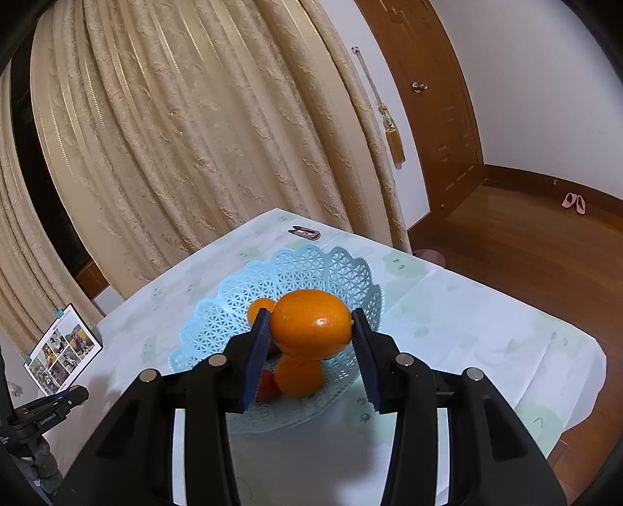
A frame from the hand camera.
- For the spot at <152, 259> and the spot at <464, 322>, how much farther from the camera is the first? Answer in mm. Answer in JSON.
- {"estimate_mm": 478}
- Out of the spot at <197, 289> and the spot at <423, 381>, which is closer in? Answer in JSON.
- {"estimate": "spot at <423, 381>"}
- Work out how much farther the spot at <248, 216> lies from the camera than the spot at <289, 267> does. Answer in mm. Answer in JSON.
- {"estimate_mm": 551}
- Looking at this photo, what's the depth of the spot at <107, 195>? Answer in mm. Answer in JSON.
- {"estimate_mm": 546}
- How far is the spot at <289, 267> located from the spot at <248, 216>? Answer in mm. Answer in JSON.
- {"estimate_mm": 605}
